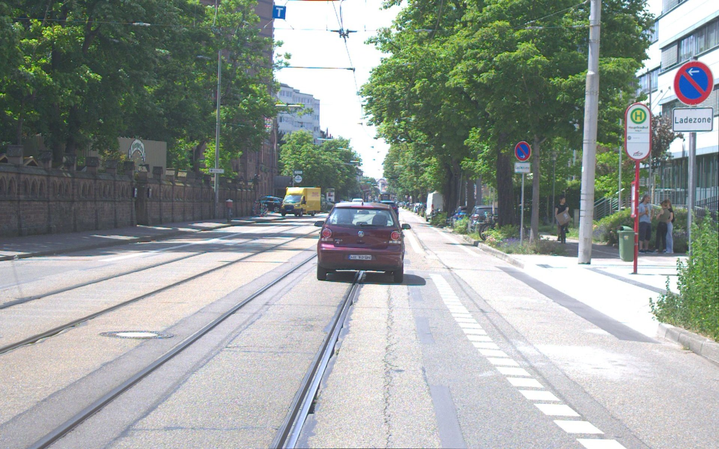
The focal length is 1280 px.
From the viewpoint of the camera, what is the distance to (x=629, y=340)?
1535cm

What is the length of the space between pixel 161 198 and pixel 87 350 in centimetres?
4988

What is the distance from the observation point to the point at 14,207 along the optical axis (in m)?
38.6

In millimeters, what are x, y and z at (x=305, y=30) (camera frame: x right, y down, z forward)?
(-1275, -4594, 31345)

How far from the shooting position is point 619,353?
44.8ft

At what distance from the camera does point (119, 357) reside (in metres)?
11.9

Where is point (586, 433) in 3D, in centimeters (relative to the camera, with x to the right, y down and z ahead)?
(154, 142, 859)

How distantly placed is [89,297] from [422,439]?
11.7m

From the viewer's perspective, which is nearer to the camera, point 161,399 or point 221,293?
point 161,399

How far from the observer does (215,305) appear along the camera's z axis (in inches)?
700

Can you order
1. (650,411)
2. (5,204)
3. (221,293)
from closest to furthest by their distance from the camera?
(650,411) < (221,293) < (5,204)

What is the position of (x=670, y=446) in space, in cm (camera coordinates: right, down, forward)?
(203, 146, 832)

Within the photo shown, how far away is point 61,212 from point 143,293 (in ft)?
82.2

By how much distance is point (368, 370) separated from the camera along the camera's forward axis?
1145cm

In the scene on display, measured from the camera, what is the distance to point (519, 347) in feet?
45.2

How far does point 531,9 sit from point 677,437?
31674mm

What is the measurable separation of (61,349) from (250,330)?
8.66 ft

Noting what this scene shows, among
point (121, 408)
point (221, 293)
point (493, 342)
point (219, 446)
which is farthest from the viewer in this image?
point (221, 293)

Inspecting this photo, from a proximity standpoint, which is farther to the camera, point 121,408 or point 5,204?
point 5,204

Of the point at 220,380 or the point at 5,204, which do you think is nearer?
the point at 220,380

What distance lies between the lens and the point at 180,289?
20.8 m

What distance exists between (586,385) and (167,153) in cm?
6464

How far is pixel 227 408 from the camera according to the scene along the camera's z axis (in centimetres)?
916
